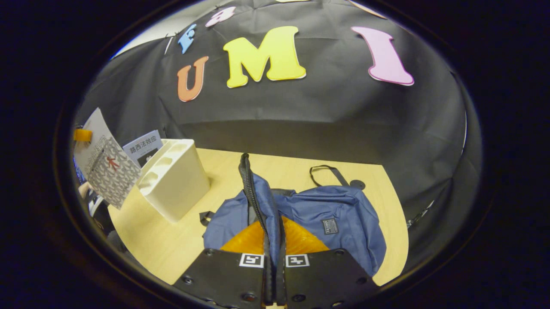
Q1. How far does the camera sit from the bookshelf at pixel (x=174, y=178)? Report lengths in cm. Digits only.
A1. 31.2

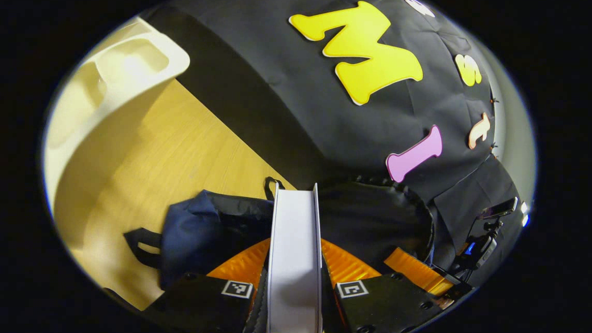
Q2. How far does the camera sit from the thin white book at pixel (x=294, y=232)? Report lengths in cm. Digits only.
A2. 11.4

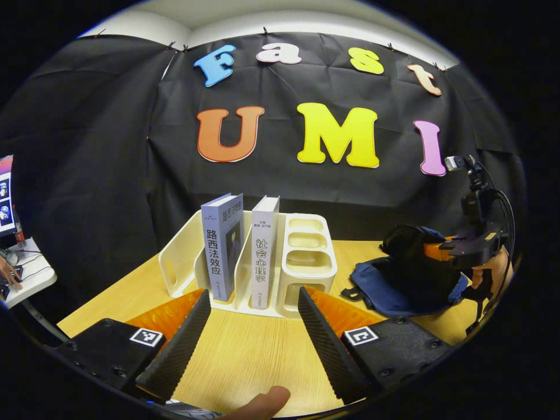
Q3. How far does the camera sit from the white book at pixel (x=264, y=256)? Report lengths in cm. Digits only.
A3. 28.5

